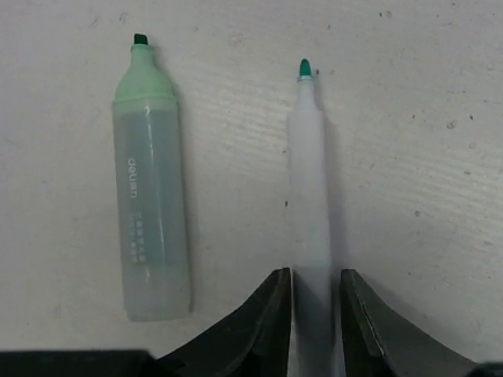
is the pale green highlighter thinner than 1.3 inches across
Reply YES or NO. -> YES
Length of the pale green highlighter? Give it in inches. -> Around 4.1 inches, longest side.
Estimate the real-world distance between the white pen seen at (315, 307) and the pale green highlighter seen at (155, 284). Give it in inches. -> Estimated: 2.2 inches.
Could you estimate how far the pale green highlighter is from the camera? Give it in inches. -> Its depth is about 6.2 inches.
